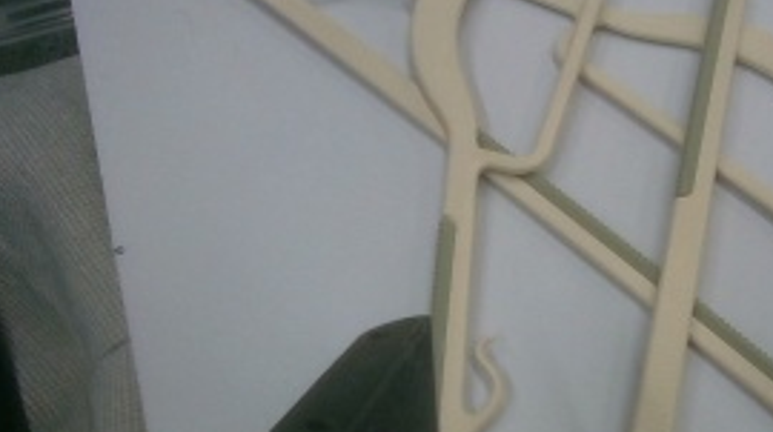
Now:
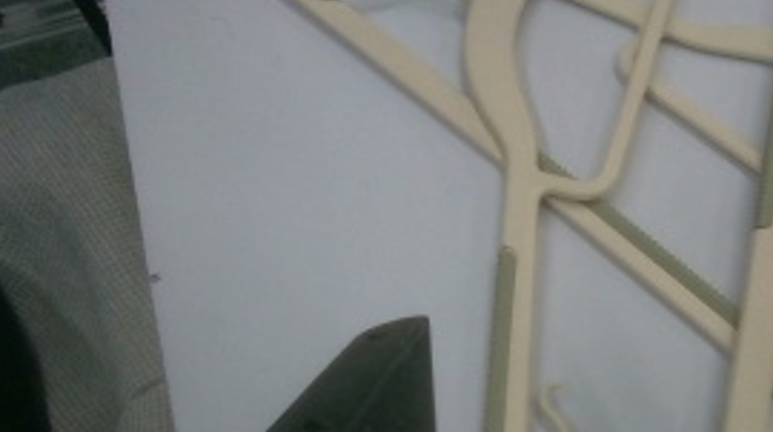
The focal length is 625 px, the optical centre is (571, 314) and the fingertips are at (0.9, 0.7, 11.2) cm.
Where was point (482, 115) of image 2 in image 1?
[427, 98]
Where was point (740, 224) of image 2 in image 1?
[662, 193]
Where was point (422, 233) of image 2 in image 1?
[370, 206]
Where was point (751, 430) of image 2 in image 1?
[668, 376]
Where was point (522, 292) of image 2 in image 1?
[462, 257]
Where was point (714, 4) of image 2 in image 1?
out of view
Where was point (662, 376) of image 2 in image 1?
[588, 329]
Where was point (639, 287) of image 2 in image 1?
[569, 251]
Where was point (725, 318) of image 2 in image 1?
[647, 277]
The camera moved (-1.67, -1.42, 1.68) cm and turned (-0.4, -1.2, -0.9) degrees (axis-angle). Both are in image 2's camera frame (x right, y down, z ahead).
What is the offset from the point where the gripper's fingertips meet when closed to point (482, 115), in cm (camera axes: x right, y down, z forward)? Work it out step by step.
In image 1: (427, 98)
Lens distortion: small
Without the rotation = (427, 98) rotated by (0.4, 1.2, 0.9) degrees = (444, 92)
Disparity in x = 444 - 482 = -38 px
Pixels from centre = 444 - 571 = -127 px
Depth = (focal length * move right - pixels from centre * move ahead) / disparity = (625 * (-1.67) - (-127) * 1.68) / (-38) = (-1043.75 - (-213.36)) / (-38) = -830.39 / (-38) = 21.9 cm
Right of the camera = (x - centre x) * depth / focal length = (482 - 571) * 21.9 / 625 = -3.1 cm
Down from the camera = (y - centre y) * depth / focal length = (115 - 314) * 21.9 / 625 = -7.0 cm
Offset = (right, down, depth) - fingertips = (-3.1, -7.0, 21.9) - (0.9, 0.7, 11.2) = (-4.0, -7.7, 10.7) cm
Would the fingertips close on that exact spot? no
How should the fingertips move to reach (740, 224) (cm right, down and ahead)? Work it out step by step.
In image 1: (662, 193)
Lens distortion: small
Without the rotation = (662, 193) rotated by (0.4, 1.2, 0.9) degrees = (677, 190)
Disparity in x = 677 - 740 = -63 px
Pixels from centre = 677 - 571 = 106 px
Depth = (focal length * move right - pixels from centre * move ahead) / disparity = (625 * (-1.67) - 106 * 1.68) / (-63) = (-1043.75 - 178.08) / (-63) = -1221.83 / (-63) = 19.4 cm
Right of the camera = (x - centre x) * depth / focal length = (740 - 571) * 19.4 / 625 = 5.2 cm
Down from the camera = (y - centre y) * depth / focal length = (224 - 314) * 19.4 / 625 = -2.8 cm
Offset = (right, down, depth) - fingertips = (5.2, -2.8, 19.4) - (0.9, 0.7, 11.2) = (4.3, -3.5, 8.2) cm
Would the fingertips close on that exact spot? no
